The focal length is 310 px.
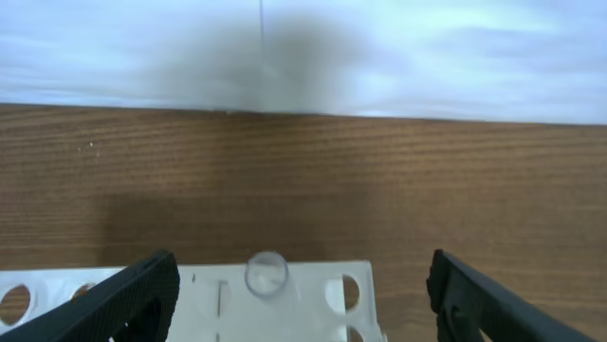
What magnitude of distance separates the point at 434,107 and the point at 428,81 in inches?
1.56

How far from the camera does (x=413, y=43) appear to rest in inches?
8.68

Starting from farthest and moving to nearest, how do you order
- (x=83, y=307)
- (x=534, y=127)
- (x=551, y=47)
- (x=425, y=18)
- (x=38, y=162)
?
(x=534, y=127), (x=38, y=162), (x=551, y=47), (x=425, y=18), (x=83, y=307)

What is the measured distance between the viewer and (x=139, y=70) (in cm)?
24.1

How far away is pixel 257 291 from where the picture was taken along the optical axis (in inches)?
5.86

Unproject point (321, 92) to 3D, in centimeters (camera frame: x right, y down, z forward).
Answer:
(1.7, -7.0, 26.8)

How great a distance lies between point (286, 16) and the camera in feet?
0.657

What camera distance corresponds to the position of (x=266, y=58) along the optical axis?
232 mm

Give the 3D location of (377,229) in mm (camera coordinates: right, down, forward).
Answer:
(62, 46, 258)

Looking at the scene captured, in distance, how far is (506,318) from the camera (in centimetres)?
6.3

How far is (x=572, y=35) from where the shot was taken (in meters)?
0.213

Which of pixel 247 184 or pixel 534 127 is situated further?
pixel 534 127

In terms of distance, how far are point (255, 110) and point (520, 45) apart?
0.213m

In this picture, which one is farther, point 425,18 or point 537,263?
point 537,263

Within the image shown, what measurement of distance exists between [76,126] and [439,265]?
305 millimetres

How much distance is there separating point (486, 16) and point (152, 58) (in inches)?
9.18

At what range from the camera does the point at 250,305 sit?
148 millimetres
